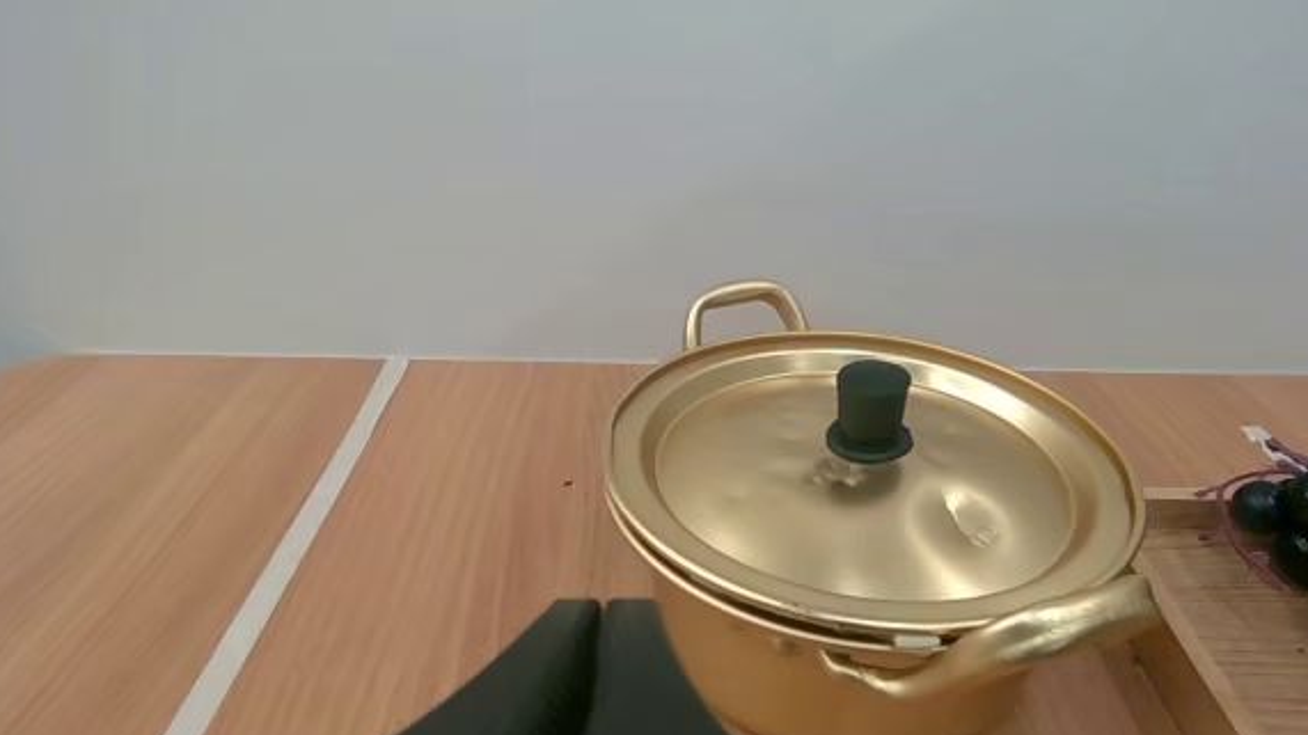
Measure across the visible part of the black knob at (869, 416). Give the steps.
True size ~ 3.4 cm
Edges: (869, 360), (869, 465)
Size in pixels = 465 - 360 = 105 px
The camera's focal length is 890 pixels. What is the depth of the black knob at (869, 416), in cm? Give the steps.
Depth = focal length * true size / size in pixels = 890 * 3.4 / 105 = 28.8 cm
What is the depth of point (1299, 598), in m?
0.328
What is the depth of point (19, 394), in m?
0.453
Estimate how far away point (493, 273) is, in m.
0.472
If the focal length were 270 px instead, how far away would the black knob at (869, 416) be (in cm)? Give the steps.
Depth = focal length * true size / size in pixels = 270 * 3.4 / 105 = 8.7 cm
